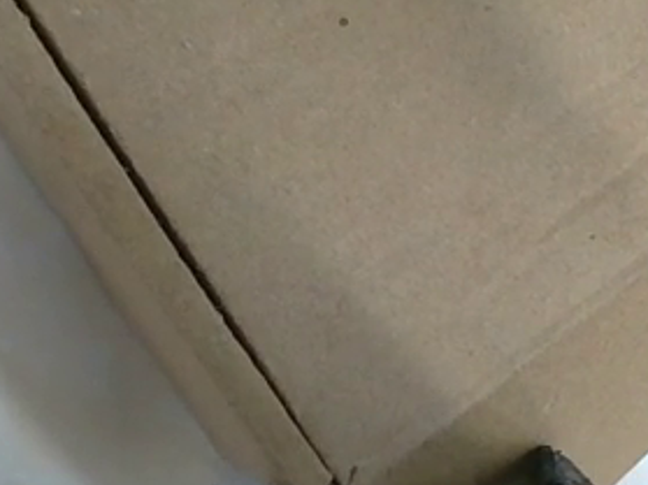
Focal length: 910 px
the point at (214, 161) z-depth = 4.4 inches
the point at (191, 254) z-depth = 4.4 inches
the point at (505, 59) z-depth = 5.0 inches
